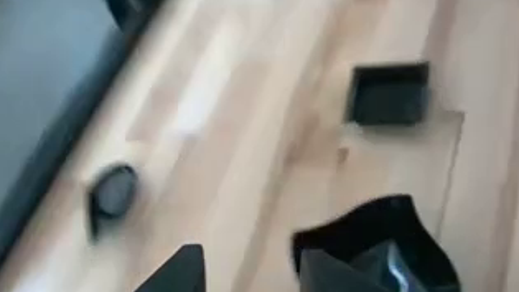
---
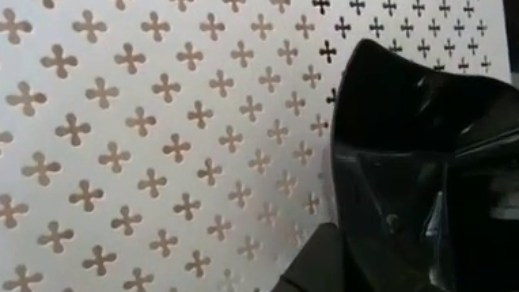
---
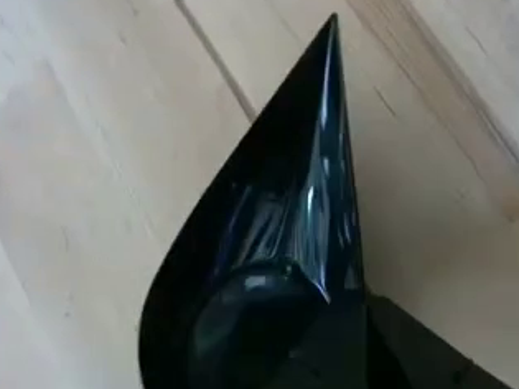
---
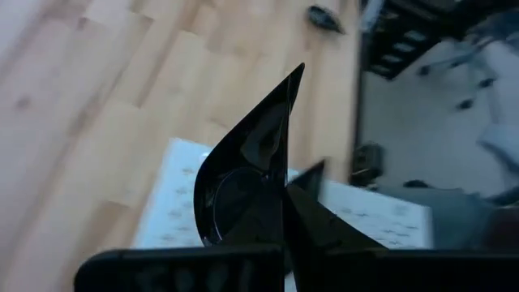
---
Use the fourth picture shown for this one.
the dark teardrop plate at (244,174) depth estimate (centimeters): 12.3
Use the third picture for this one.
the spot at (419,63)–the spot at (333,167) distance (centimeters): 3.1
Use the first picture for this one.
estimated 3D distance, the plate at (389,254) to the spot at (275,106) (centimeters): 19.2
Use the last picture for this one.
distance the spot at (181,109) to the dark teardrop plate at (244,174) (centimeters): 27.9
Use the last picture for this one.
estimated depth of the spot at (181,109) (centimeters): 37.2
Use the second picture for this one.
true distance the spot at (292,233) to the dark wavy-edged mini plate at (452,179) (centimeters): 5.5
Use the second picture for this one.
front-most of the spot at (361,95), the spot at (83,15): spot at (83,15)
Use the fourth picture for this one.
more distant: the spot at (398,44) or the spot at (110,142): spot at (398,44)
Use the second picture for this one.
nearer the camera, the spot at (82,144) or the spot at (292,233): spot at (82,144)
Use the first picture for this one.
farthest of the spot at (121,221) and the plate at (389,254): spot at (121,221)
